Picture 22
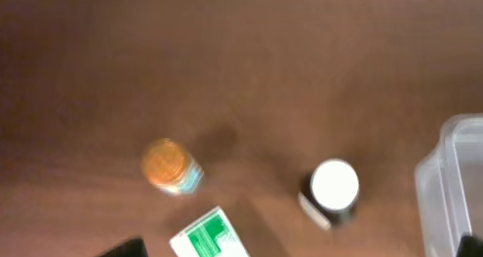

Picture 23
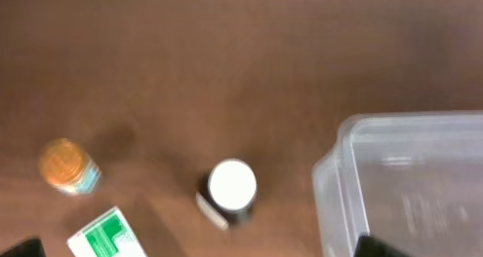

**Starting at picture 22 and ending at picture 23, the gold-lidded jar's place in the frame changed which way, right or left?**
Left

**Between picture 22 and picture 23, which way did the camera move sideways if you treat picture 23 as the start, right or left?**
Left

